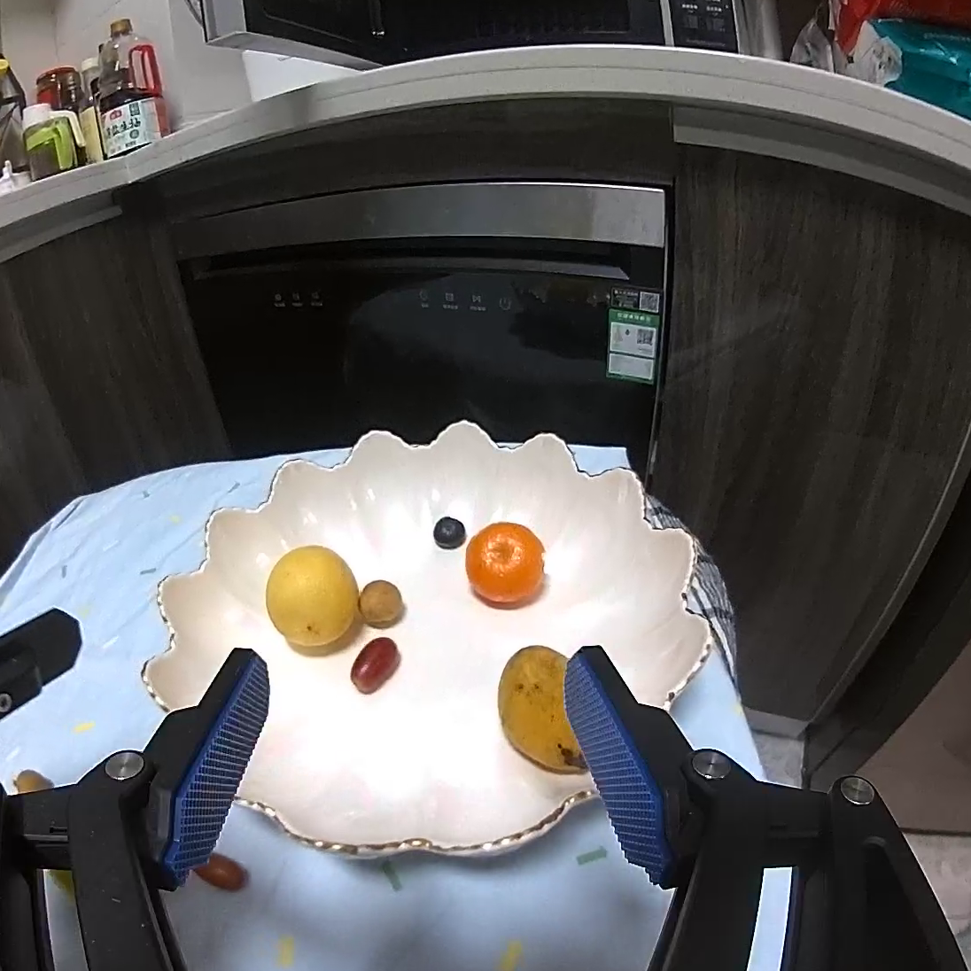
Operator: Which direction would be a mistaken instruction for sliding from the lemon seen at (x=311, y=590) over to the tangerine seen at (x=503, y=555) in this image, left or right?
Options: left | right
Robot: left
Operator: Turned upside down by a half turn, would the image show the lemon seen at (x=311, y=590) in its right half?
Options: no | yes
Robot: yes
